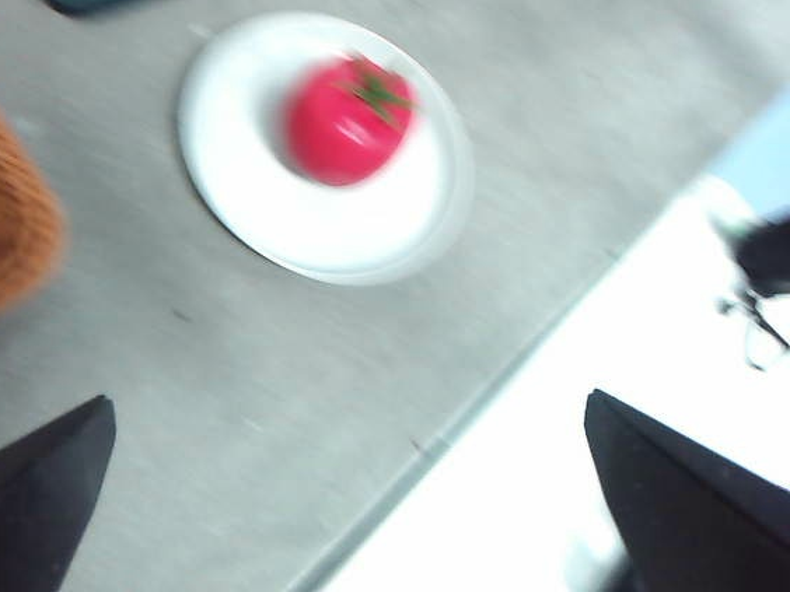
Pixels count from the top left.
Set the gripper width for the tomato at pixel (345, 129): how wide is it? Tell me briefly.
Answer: roughly 8.1 cm
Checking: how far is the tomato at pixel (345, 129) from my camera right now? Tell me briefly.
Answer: 36.7 cm.
